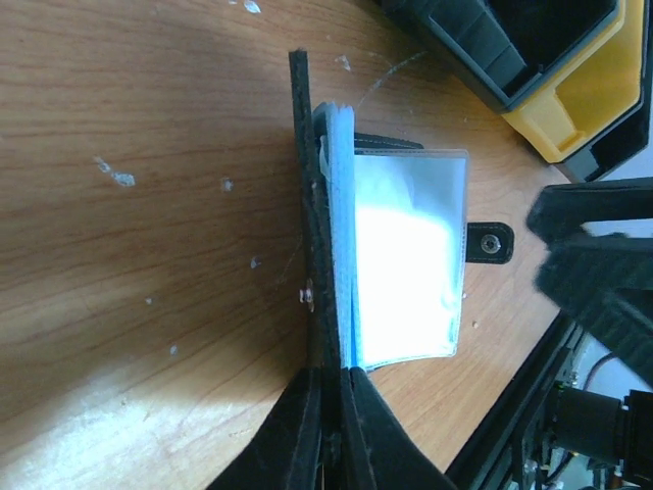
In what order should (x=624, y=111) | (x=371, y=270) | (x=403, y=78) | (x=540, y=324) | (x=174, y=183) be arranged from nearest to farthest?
(x=174, y=183) < (x=371, y=270) < (x=403, y=78) < (x=624, y=111) < (x=540, y=324)

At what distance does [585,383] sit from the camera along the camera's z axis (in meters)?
0.570

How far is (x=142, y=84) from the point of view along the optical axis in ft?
0.346

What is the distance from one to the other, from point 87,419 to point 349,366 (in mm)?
68

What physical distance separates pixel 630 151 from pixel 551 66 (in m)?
0.250

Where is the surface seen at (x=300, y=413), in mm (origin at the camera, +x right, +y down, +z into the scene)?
(-4, 29, 70)

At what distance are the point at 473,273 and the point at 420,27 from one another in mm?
174

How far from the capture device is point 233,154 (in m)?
0.128

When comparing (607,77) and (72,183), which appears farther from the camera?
(607,77)

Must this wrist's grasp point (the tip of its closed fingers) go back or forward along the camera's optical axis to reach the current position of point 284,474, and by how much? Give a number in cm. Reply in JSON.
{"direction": "back", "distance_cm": 4.2}

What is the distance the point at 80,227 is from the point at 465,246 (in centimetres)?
16.1

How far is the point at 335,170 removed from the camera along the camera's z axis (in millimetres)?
90

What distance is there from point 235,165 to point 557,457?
0.477 metres

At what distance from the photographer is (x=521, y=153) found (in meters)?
0.343

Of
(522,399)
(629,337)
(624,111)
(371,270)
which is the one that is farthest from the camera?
(522,399)

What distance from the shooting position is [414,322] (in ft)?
0.557

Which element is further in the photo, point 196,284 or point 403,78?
point 403,78

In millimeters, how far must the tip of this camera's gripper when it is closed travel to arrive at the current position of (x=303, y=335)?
60

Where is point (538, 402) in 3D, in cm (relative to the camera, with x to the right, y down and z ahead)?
(21.1, 15.3, 38.7)

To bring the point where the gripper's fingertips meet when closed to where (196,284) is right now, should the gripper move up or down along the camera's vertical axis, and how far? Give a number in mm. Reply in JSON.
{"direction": "up", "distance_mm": 23}

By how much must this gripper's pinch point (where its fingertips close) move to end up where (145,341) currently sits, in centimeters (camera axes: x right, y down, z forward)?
(-5.0, -0.9, 1.4)

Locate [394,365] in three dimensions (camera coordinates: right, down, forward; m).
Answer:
(0.037, 0.062, 0.205)

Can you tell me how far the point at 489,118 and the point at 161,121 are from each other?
24.6 centimetres

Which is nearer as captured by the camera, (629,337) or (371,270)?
(629,337)

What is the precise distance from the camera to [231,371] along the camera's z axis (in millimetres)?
131

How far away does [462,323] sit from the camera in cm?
26.6

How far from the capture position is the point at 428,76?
0.713ft
